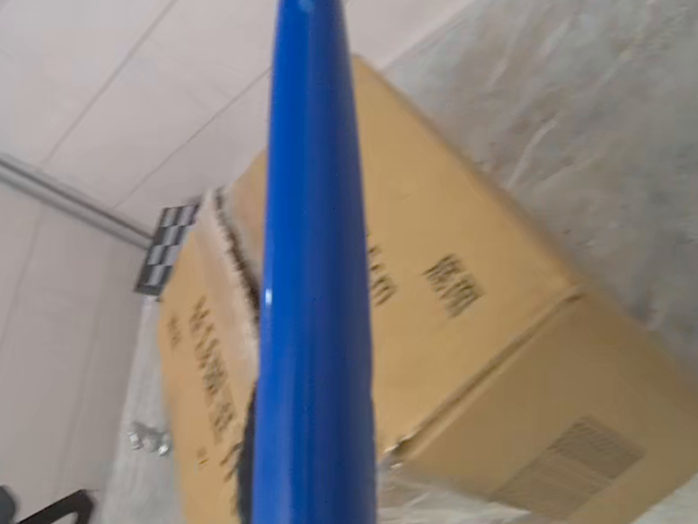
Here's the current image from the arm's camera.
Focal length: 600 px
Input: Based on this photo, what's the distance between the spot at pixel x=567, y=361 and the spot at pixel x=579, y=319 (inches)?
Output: 0.7 in
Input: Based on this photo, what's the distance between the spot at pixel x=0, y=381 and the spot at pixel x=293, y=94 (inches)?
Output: 34.6 in
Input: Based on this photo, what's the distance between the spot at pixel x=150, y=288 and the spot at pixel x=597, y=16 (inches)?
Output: 23.8 in
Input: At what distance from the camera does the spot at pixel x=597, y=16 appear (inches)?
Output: 18.7 in
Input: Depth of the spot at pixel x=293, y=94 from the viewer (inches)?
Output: 3.0 in
